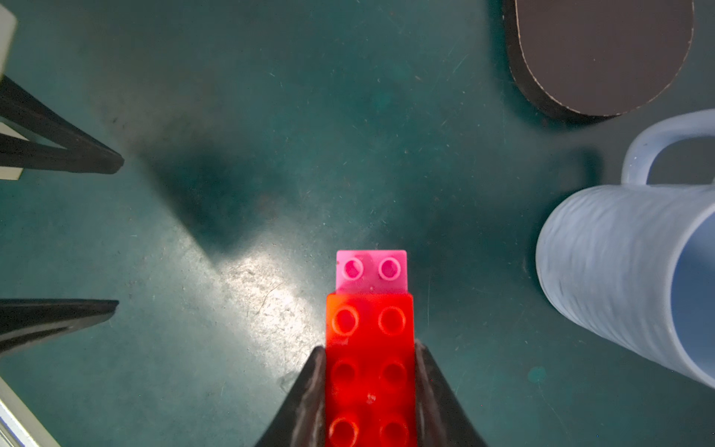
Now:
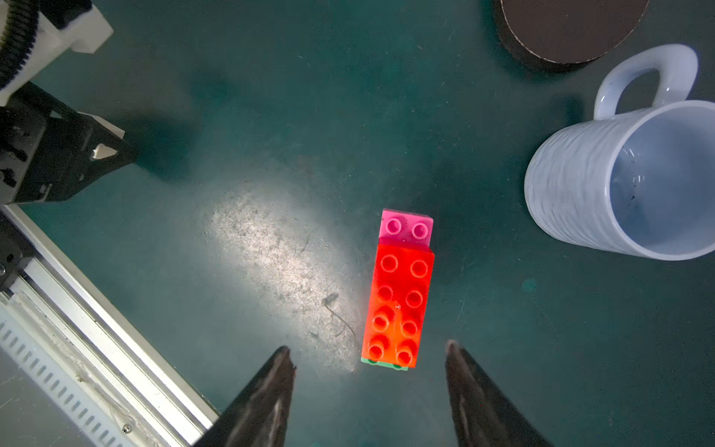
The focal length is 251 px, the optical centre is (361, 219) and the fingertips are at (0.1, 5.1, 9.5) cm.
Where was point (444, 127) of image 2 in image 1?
[442, 175]
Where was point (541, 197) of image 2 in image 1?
[559, 274]
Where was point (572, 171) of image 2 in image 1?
[608, 253]
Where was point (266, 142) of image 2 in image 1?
[220, 174]
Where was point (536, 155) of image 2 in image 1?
[551, 219]
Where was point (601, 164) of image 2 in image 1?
[659, 257]
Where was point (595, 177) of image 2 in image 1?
[647, 273]
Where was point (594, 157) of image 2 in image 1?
[644, 244]
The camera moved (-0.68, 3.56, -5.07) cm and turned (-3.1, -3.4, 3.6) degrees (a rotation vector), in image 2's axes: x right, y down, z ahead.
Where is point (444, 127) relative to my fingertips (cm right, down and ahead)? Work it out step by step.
In image 1: (442, 175)
Lens distortion: small, but non-square pixels can throw off triangulation
Depth ≈ 24.6 cm
Right of the camera ≈ 8.1 cm
Down from the camera ≈ -8.4 cm
Offset = (right, down, depth) - fingertips = (8.1, -8.4, 24.6) - (0.1, 5.1, 9.5) = (8.0, -13.5, 15.1) cm
Would the fingertips close on that exact spot? no
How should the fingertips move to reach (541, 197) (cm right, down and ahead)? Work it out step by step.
In image 1: (559, 274)
Lens distortion: small, but non-square pixels can throw off triangulation
Depth ≈ 21.4 cm
Right of the camera = (x - centre x) · depth / focal length = (541 - 361) · 21.4 / 251 = 15.3 cm
Down from the camera = (y - centre y) · depth / focal length = (197 - 219) · 21.4 / 251 = -1.9 cm
Offset = (right, down, depth) - fingertips = (15.3, -1.9, 21.4) - (0.1, 5.1, 9.5) = (15.2, -7.0, 11.9) cm
Would the fingertips close on that exact spot? no
